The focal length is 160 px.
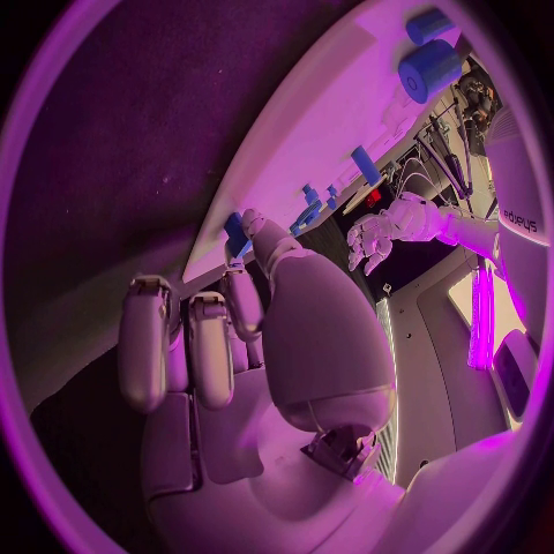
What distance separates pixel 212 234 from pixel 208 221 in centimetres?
2.1

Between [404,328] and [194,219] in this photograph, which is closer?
[194,219]

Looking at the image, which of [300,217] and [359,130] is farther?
[300,217]

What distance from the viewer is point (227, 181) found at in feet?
0.29

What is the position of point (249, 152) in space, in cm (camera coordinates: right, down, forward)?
(-1.3, -5.5, 7.6)

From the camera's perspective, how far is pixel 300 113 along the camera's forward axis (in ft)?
0.19

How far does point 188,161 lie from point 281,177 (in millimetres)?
58

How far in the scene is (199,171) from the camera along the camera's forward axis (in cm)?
7.2

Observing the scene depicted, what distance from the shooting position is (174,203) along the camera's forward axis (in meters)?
0.08

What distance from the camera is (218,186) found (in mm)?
94

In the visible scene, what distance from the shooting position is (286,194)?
0.12 meters

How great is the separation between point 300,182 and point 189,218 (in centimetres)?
9.2

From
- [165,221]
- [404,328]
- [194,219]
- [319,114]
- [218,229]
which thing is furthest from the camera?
[404,328]

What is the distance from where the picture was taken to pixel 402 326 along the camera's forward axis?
179.2 cm

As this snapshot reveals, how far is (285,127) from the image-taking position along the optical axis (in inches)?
2.49

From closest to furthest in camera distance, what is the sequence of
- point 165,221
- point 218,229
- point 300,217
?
point 165,221 < point 218,229 < point 300,217

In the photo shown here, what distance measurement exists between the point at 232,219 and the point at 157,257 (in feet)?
0.21

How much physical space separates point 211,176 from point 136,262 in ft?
0.23

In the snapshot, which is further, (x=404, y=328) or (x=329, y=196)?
(x=404, y=328)

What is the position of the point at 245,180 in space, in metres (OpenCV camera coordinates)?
(-0.016, -0.046, 0.085)

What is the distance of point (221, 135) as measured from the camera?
0.06m

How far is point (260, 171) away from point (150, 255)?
0.295ft

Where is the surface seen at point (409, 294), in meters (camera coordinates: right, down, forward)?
(2.409, 0.261, 2.114)
